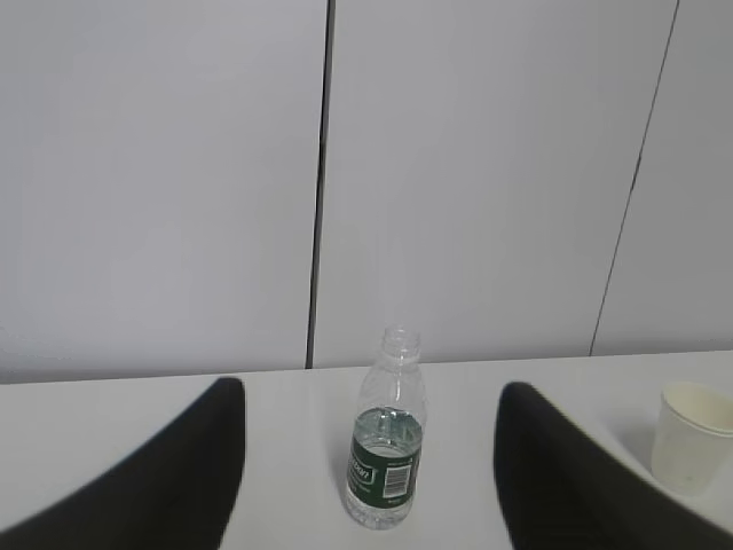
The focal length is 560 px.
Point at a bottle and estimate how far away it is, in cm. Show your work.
Pixel: (385, 453)
Edge pixels: (354, 422), (422, 433)
Span in pixels = √((422 − 354)² + (433 − 422)²) = 69 px
Physical span ≈ 5.5 cm
Distance = focal length × physical span ÷ span in pixels = 560 × 5.5 ÷ 69 = 44.6 cm
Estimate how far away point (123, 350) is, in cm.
63.7
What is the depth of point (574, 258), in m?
0.73
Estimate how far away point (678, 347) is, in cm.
84.1
